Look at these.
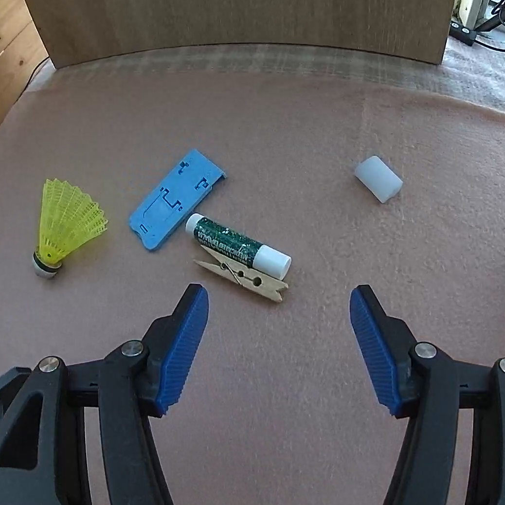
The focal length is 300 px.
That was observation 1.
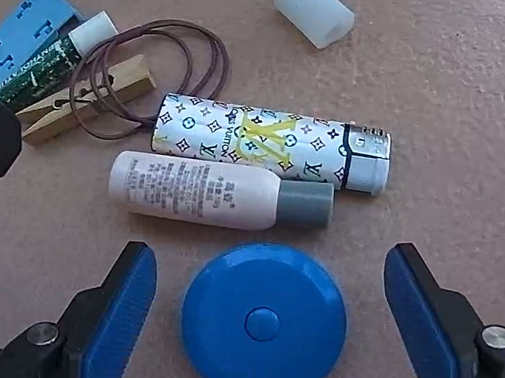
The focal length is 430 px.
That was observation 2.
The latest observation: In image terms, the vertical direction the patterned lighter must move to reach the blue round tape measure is down.
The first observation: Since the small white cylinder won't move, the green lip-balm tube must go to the right in the image to meet it.
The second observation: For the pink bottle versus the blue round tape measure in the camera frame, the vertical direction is up.
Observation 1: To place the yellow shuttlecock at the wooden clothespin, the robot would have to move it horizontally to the right in the image.
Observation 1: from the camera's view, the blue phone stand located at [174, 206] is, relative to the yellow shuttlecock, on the right.
